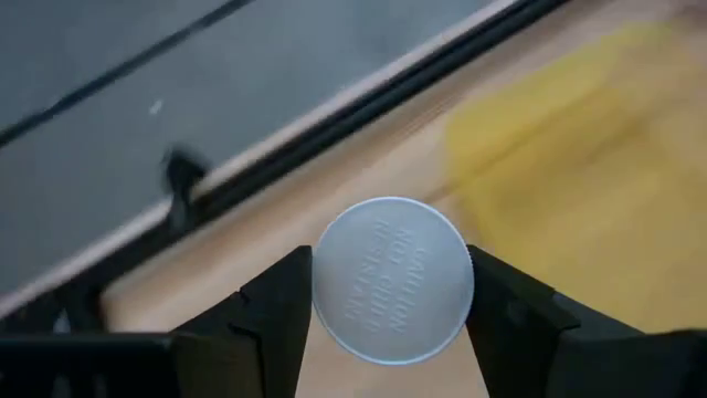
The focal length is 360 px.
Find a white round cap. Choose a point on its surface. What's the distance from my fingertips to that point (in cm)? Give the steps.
Where the fingertips would meet: pixel (389, 264), depth ≈ 11.0 cm
White round cap: pixel (391, 265), depth ≈ 9.6 cm
Ahead = object depth − fingertip depth = 9.6 − 11.0 = -1.4 cm
Right of the fingertips ≈ -0.1 cm
Down from the fingertips ≈ -0.2 cm
Straight-line distance = √(ahead² + right² + down²) = √((-1.4)² + (-0.1)² + (-0.2)²) = 1.4 cm
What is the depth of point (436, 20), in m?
1.31
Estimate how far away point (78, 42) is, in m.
1.60
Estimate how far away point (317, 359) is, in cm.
29.0
